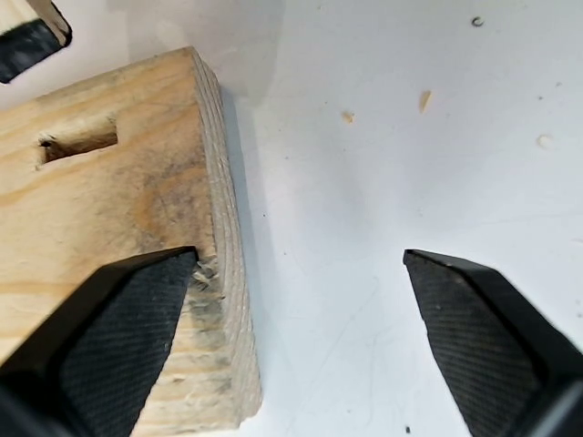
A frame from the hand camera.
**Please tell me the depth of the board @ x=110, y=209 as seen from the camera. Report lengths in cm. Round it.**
10 cm.

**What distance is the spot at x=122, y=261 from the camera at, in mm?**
74 mm.

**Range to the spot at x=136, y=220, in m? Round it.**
0.10 m.

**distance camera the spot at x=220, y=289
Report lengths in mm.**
93 mm.

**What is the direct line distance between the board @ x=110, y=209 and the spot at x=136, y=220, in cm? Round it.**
1 cm.

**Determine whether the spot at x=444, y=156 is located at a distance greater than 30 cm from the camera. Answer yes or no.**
No.

